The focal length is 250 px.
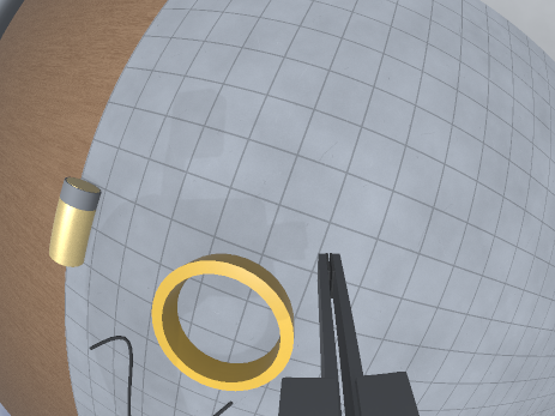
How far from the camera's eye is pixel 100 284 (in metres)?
0.169

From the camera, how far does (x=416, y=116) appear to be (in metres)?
0.152

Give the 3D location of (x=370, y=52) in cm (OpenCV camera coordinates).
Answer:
(6.7, -11.7, 15.5)

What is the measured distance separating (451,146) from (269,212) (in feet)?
0.459

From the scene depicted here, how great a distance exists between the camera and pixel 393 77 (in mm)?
154

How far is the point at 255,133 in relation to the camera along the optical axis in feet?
0.526

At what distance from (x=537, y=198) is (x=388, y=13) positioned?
21.3 cm

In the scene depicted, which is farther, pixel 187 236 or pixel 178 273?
pixel 187 236

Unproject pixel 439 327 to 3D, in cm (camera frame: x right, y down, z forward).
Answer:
(12.1, 9.2, 14.9)

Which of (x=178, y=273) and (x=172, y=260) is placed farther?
(x=172, y=260)

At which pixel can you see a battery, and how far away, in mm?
(73, 222), 142 mm

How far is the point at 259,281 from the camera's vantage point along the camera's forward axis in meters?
0.135

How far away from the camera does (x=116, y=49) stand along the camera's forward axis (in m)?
1.140

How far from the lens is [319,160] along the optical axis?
157mm

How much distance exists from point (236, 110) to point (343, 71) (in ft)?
0.261

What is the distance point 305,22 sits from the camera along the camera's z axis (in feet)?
0.521

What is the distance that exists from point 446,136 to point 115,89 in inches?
10.49
